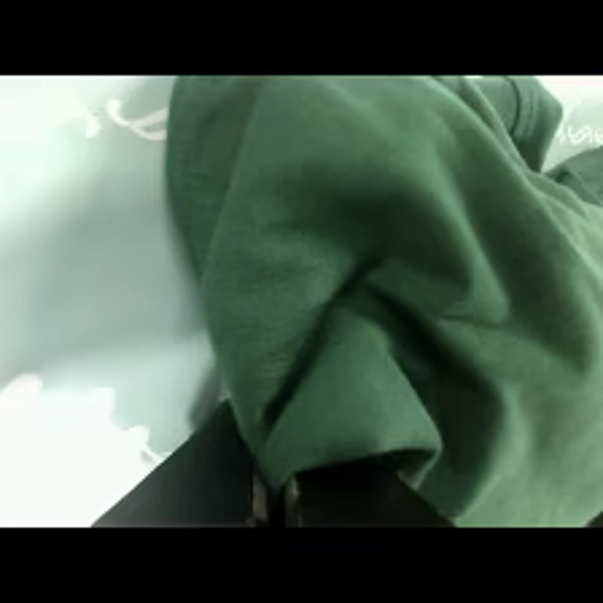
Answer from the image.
Operator: Compute the depth of pixel (90, 232) in camera coordinates. In millimeters, please.
Robot: 155 mm
Operator: Estimate depth: pixel (179, 310). In millimeters, please.
Robot: 182 mm
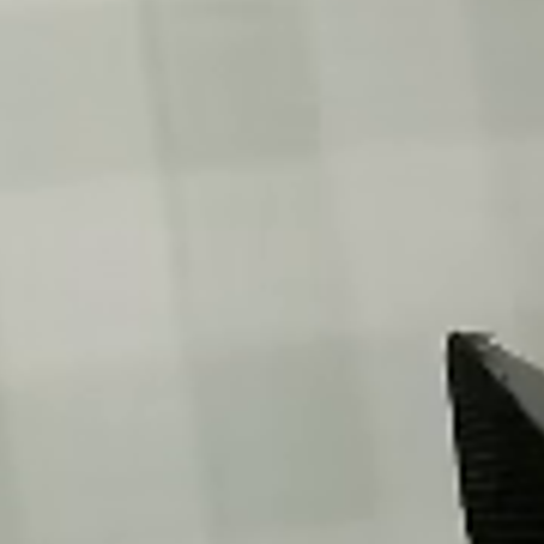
Operator: Compute the depth of pixel (262, 311) in camera coordinates. In millimeters, please.
Robot: 319 mm
Operator: Estimate depth: pixel (323, 287). In millimeters, please.
Robot: 323 mm
